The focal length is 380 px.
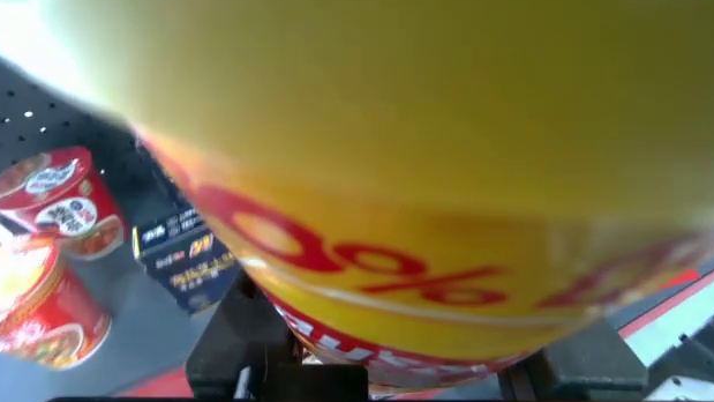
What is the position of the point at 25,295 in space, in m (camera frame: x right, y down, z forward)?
(-0.238, 0.068, 0.274)

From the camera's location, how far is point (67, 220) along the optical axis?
1.206 feet

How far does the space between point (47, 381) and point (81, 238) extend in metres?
0.13

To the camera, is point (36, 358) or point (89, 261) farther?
point (89, 261)

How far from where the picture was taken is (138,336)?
1.147ft

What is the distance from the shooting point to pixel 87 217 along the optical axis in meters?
0.38

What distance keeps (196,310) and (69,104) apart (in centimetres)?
26.7

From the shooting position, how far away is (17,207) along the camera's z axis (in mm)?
345

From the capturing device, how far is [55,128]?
419mm

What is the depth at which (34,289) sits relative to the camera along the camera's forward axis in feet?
0.91

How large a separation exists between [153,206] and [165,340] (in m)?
0.19

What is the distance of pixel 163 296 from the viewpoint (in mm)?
377

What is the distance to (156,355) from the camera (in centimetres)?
33.5

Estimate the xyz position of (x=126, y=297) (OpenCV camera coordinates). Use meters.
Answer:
(-0.230, 0.096, 0.381)

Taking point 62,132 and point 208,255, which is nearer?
point 208,255

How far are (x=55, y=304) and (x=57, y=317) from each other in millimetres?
11
